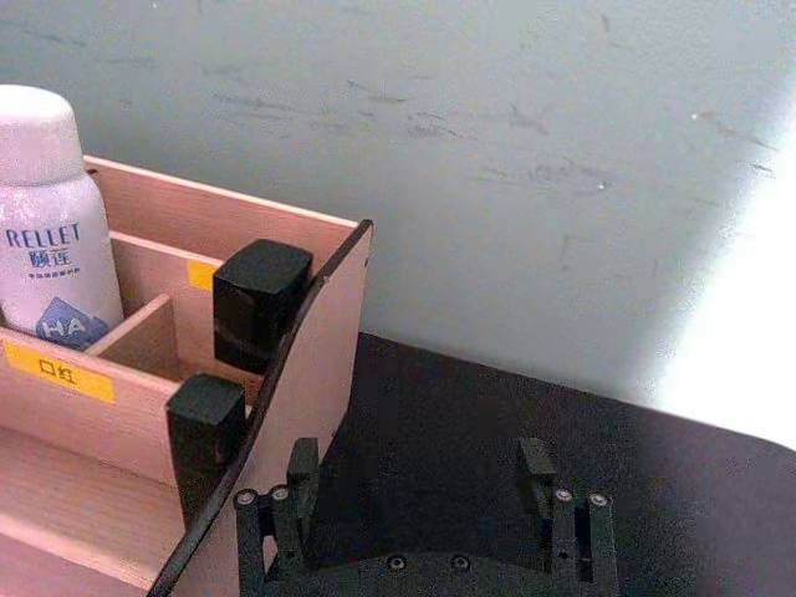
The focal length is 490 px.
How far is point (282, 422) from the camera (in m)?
0.196
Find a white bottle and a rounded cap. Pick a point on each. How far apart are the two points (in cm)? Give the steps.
White bottle: at (59, 285), depth ≈ 19.3 cm
Rounded cap: at (40, 143), depth ≈ 17.1 cm
Difference in the image plane ≈ 5.0 cm
Depth difference = 19.3 - 17.1 = 2.2 cm
Distance = √(difference in the image plane² + depth difference²) = √(5.0² + 2.2²) = 5.5 cm
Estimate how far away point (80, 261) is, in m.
0.195
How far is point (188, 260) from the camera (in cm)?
22.6
